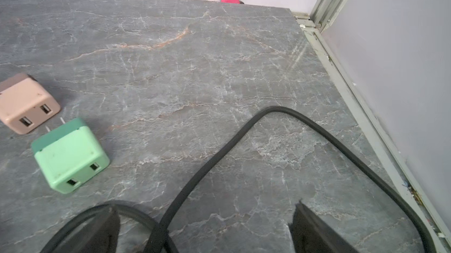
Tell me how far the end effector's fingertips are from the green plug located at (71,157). ~11.8 cm
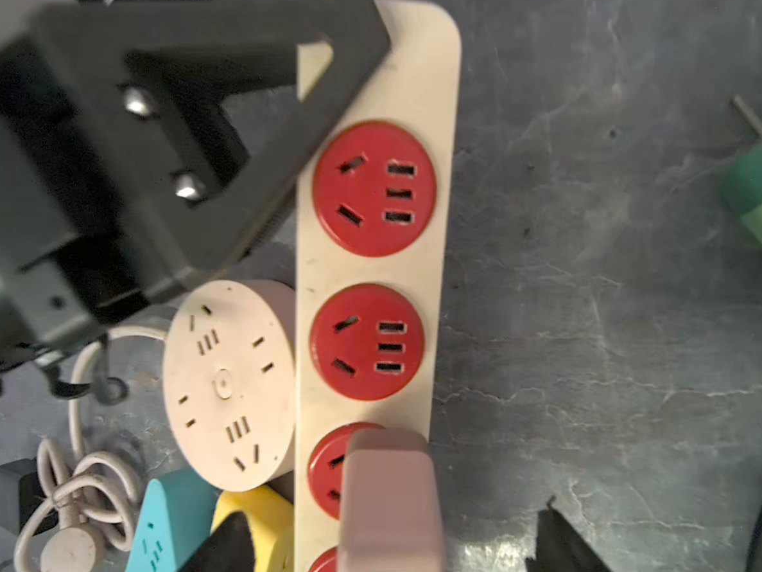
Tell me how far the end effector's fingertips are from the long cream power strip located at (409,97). ~10.3 cm
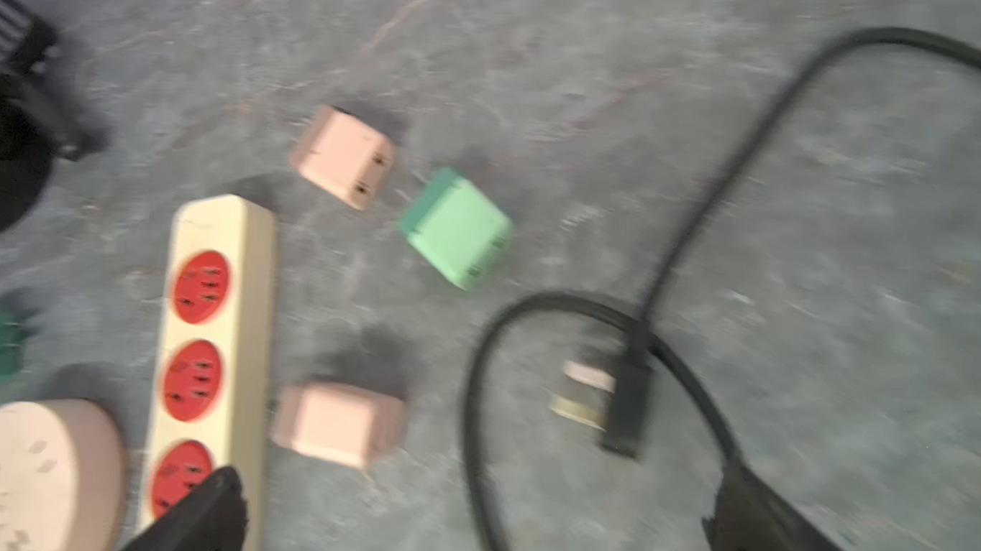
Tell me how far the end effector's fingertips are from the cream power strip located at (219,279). ~21.6 cm
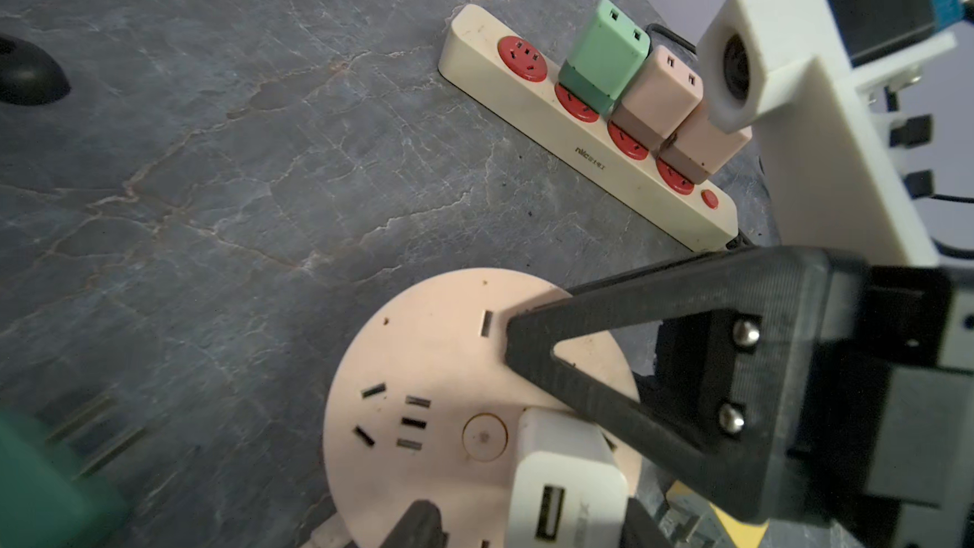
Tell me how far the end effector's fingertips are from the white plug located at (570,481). ~2.7 cm
